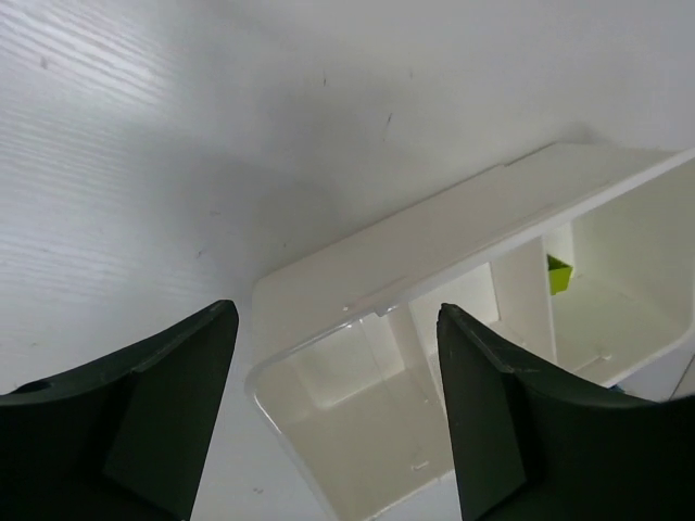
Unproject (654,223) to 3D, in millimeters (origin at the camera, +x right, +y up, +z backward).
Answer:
(194, 26, -267)

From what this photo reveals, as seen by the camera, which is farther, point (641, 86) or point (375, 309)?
point (641, 86)

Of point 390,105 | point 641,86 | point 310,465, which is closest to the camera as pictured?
point 310,465

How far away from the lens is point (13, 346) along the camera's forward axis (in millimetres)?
237

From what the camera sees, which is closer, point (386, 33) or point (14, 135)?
point (14, 135)

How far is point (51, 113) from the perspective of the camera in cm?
20.1

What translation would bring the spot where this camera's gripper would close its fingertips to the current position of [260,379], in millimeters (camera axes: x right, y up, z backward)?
(-33, -35, -42)

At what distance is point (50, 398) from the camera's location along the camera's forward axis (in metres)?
0.064

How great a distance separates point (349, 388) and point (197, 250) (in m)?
0.160

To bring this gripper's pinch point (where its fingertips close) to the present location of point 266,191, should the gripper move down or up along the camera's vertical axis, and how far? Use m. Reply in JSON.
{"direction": "up", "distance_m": 0.059}

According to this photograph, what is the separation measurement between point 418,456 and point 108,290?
216mm

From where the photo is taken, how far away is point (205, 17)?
8.07 inches

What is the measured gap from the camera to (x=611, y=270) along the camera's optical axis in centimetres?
31.8

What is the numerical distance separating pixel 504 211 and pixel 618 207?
0.375 ft

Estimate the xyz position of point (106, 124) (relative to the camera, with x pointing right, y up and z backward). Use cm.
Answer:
(-11.9, 7.0, -20.9)

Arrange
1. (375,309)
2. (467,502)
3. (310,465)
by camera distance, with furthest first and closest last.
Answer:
(310,465) → (375,309) → (467,502)

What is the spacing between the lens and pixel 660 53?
0.298 metres

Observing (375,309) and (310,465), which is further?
(310,465)

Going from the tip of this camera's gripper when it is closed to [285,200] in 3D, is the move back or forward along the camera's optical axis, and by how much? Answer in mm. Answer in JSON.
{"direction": "forward", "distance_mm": 104}

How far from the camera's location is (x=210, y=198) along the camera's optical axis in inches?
9.42

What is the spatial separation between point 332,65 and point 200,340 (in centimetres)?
17.7

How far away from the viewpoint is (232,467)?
32.4 cm

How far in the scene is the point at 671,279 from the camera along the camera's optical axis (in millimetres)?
275

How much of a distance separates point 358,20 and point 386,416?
0.256 meters

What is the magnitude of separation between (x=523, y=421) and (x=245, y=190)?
0.674 feet

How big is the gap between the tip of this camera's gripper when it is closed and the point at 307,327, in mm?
50

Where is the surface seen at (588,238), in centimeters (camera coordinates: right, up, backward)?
(18.4, 2.0, -32.4)
